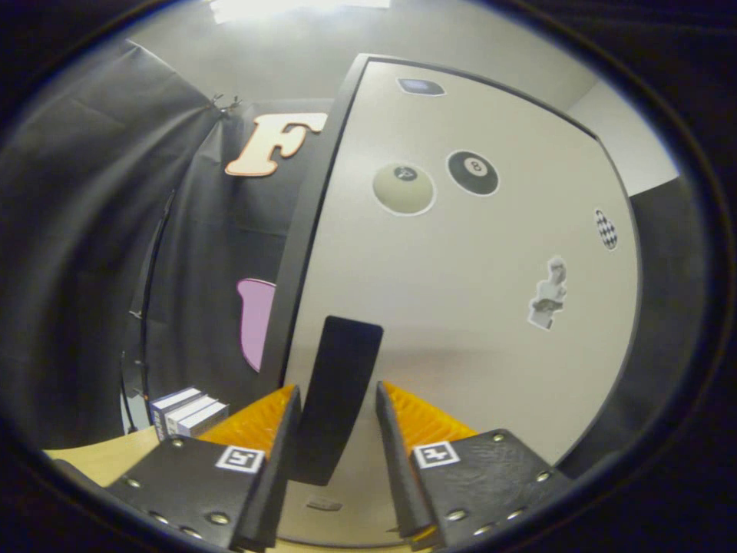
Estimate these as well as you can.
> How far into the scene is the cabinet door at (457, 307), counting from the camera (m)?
The cabinet door at (457, 307) sits about 0.152m away.
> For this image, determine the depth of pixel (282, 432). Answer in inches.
3.1in from the camera.
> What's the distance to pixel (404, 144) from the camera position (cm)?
Approximately 17.2cm.
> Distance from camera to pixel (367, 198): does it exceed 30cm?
no
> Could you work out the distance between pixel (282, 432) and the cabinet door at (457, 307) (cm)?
~12.6cm
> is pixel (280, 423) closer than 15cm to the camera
yes
